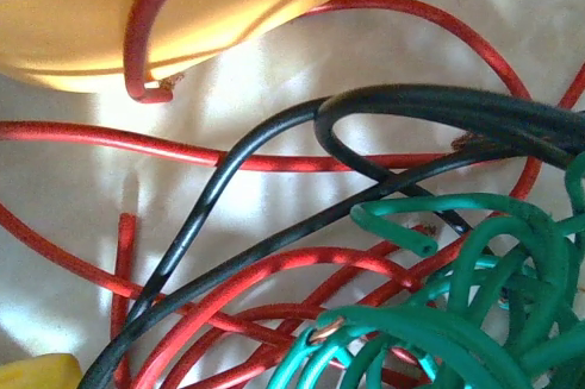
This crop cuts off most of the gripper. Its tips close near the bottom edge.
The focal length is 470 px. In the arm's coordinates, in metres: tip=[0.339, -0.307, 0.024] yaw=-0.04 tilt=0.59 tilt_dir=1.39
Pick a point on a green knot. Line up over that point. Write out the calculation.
Green knot: at (509, 387)
Where the gripper would land: (314, 382)
Error right in the picture ≈ 0.023 m
Error up in the picture ≈ 0.006 m
Picture right, in the arm's axes = (cos(yaw), sin(yaw)) = (cos(-0.04), sin(-0.04)) = (0.999, -0.040)
Picture up, in the arm's axes = (-sin(yaw), cos(yaw)) = (0.040, 0.999)
Move = error right × picture right + error up × picture up = 0.023 × (0.999, -0.040) + 0.006 × (0.040, 0.999) = (0.023, 0.005) m
New position = tip + move = (0.339, -0.307) + (0.023, 0.005) = (0.362, -0.302) m
Length of the move = √(0.023² + 0.005²) = 0.024 m
Lined up to begin with (within 0.02 m)? 0.024 ≥ 0.02, so no
